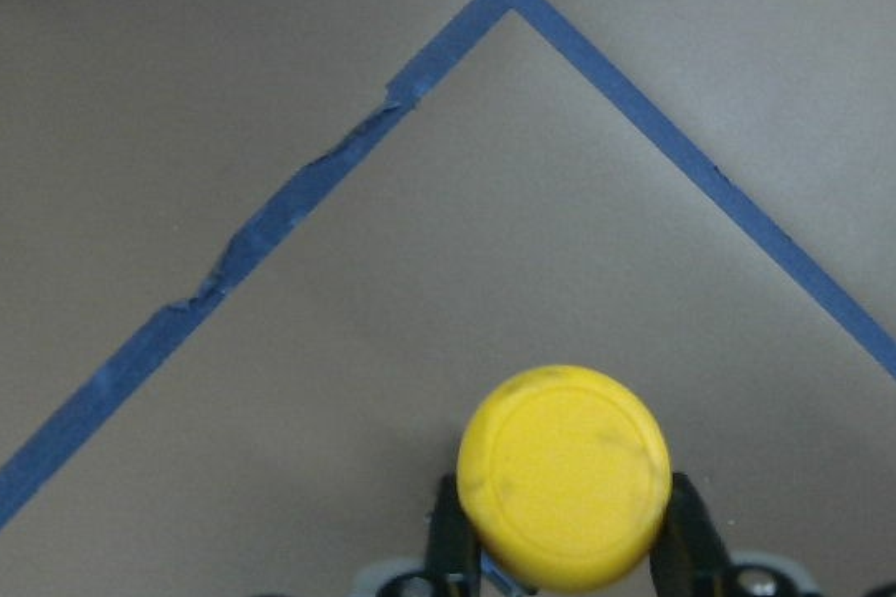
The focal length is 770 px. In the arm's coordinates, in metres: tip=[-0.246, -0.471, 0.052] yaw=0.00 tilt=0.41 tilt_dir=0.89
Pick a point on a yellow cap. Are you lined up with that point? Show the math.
Yellow cap: at (562, 455)
Spot straight below the gripper: (562, 521)
Error right in the image ≈ -0.003 m
Error up in the image ≈ 0.014 m
Image right, in the arm's axes = (cos(yaw), sin(yaw)) = (cos(0.00), sin(0.00)) = (1.000, 0.000)
Image up, in the arm's axes = (-sin(yaw), cos(yaw)) = (0.000, 1.000)
Move = error right × image right + error up × image up = -0.003 × (1.000, 0.000) + 0.014 × (0.000, 1.000) = (-0.003, 0.014) m
New position = tip + move = (-0.246, -0.471) + (-0.003, 0.014) = (-0.249, -0.457) m
Distance to move = √((-0.003)² + 0.014²) = 0.014 m
Lined up (within 0.02 m)? 0.014 < 0.02, so yes
